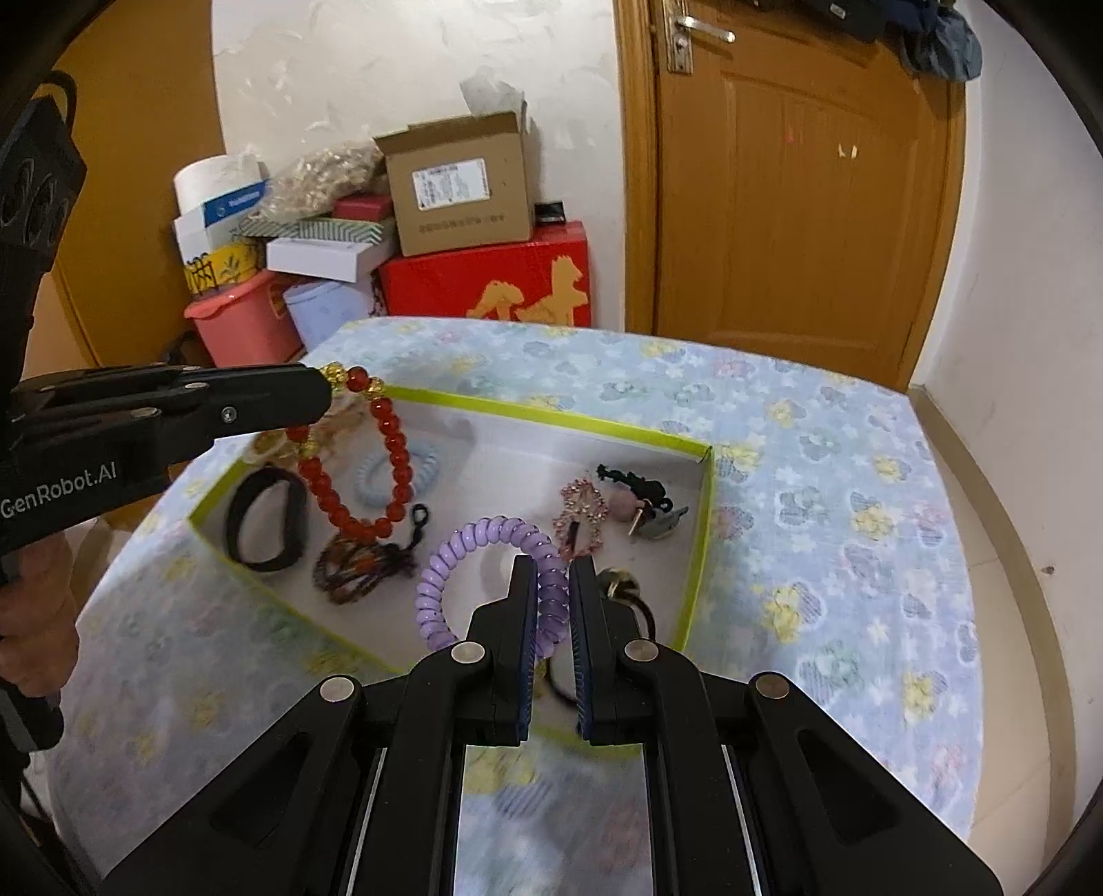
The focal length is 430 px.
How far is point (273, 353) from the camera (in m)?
0.720
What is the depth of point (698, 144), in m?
0.609
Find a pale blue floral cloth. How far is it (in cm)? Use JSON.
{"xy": [826, 482], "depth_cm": 21.7}
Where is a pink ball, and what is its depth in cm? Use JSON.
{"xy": [622, 504], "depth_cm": 20.5}
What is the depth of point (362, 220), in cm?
60.1
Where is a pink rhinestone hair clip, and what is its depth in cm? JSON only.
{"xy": [582, 513], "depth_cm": 21.2}
